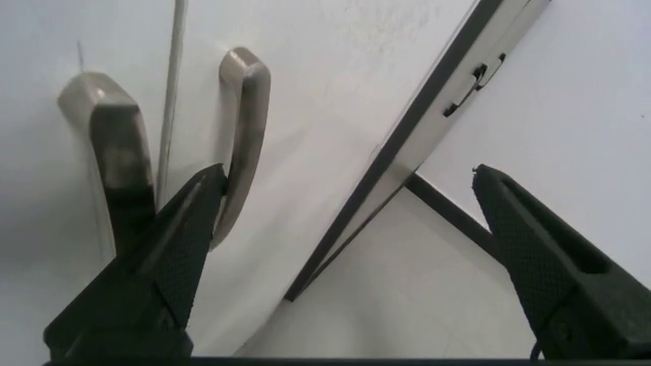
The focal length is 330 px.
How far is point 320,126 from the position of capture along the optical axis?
9.08 inches

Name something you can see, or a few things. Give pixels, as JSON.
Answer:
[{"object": "door handle", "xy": [244, 121]}]

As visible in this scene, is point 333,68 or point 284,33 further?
point 333,68

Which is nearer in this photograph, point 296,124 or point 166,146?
point 166,146

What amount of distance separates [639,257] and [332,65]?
116.4 cm

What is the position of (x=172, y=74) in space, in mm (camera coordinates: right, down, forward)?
(-48, -35, 103)

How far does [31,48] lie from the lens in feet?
0.229

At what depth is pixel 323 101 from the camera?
8.27 inches

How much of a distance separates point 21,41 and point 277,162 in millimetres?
148

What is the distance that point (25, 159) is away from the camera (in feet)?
0.264

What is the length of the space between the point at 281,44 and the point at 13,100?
0.313ft

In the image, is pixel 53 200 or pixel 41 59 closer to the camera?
pixel 41 59

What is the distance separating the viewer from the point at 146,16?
8.6 centimetres

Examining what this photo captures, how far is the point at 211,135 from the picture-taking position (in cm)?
13.6

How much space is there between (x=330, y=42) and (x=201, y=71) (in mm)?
85

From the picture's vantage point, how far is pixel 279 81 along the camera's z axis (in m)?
0.157

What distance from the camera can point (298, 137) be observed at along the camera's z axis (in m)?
0.213

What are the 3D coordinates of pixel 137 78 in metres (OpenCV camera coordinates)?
(-0.053, -0.031, 0.094)
